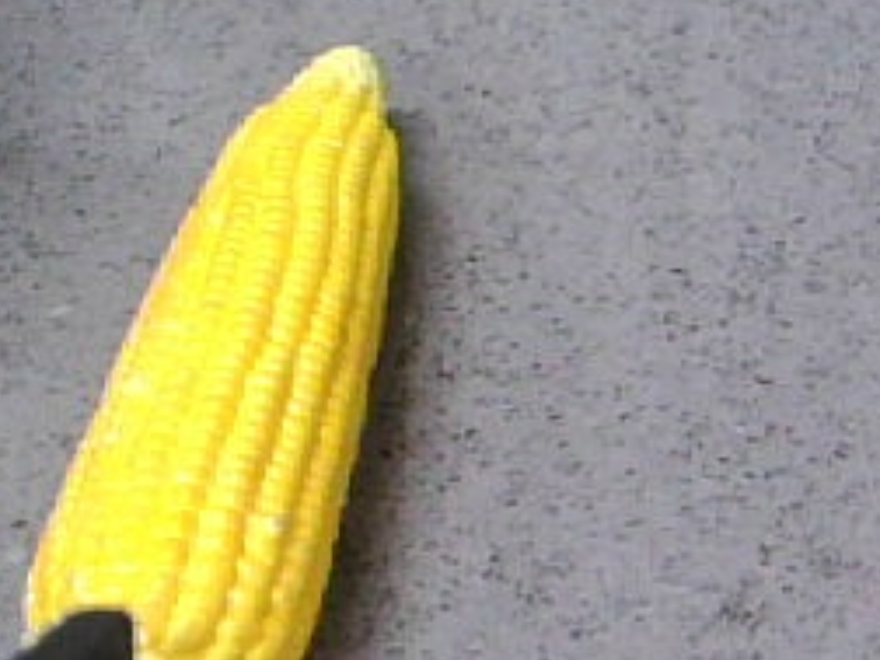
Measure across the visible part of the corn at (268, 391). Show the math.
Actual span ≈ 4.7 cm
Edge pixels: (128, 337), (359, 427)
Span in the image = sqrt((359 - 128)^2 + (427 - 337)^2) = 248 px
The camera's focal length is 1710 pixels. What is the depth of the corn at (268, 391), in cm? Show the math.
Depth = focal length * actual span / span in the image = 1710 * 4.7 / 248 = 32.4 cm
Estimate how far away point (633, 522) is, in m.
0.352
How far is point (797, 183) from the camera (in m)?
0.426
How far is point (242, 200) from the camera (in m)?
0.360
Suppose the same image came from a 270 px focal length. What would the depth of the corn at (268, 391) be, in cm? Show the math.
Depth = focal length * actual span / span in the image = 270 * 4.7 / 248 = 5.1 cm
